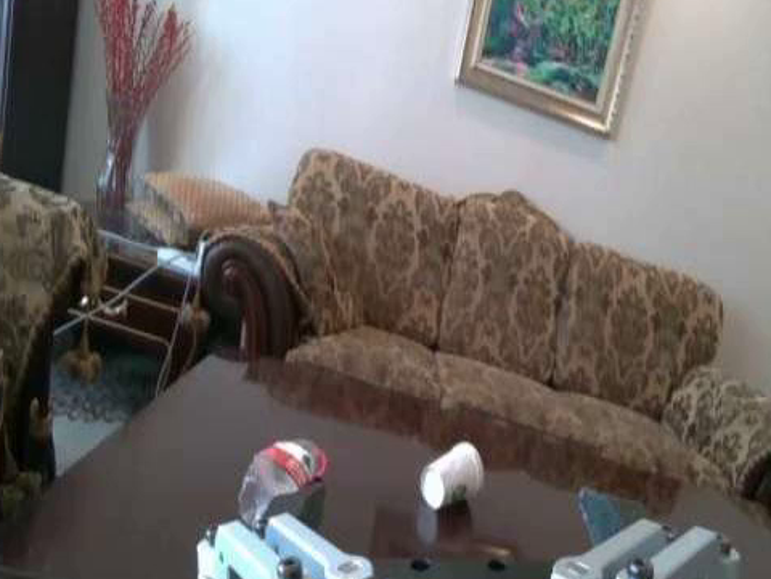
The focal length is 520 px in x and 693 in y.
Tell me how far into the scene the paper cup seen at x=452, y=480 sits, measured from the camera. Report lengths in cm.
The paper cup seen at x=452, y=480 is at a depth of 88.8 cm.

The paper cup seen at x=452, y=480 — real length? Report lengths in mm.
The maximum extent of the paper cup seen at x=452, y=480 is roughly 113 mm.

